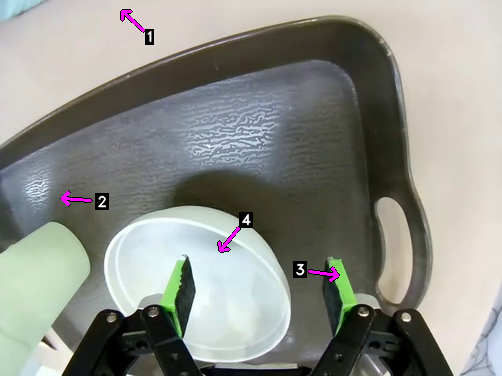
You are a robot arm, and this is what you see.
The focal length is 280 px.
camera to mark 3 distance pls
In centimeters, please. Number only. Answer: 13.1
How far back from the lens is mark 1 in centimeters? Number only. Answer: 14.3
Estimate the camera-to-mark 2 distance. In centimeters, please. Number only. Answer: 20.6
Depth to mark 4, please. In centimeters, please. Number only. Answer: 18.0
